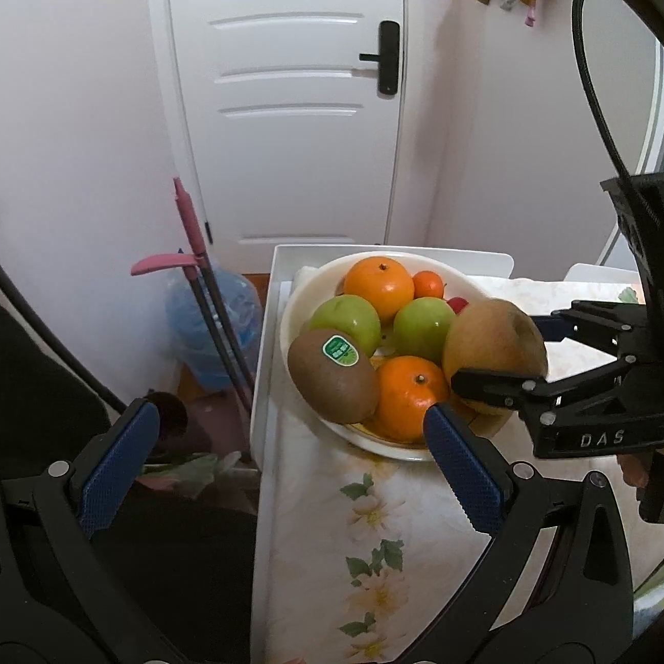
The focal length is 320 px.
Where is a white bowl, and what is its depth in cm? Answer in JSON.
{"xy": [324, 284], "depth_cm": 27.3}
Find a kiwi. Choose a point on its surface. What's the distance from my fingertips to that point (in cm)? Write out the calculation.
Where the fingertips would meet: pixel (292, 394), depth ≈ 13.1 cm
Kiwi: pixel (335, 379), depth ≈ 16.7 cm
Ahead = object depth − fingertip depth = 16.7 − 13.1 = 3.6 cm
Right of the fingertips ≈ 2.3 cm
Down from the fingertips ≈ 0.2 cm
Straight-line distance = √(ahead² + right² + down²) = √(3.6² + 2.3² + 0.2²) = 4.3 cm
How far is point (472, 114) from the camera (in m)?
0.713
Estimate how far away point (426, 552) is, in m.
0.143
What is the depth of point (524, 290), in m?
0.294
